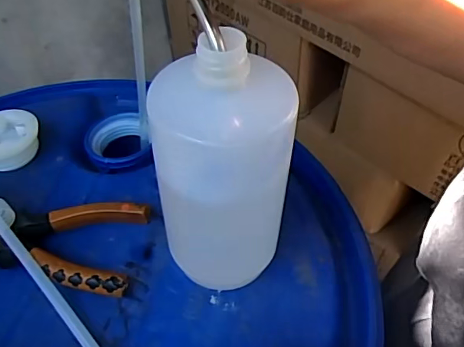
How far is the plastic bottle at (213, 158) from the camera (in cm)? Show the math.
Opposite edges: (222, 27), (222, 289)
Actual size ~ 17.5 cm
Apparent size = 289 - 27 = 262 px
Focal length ~ 470 px
Depth = focal length * actual size / apparent size = 470 * 17.5 / 262 = 31.4 cm
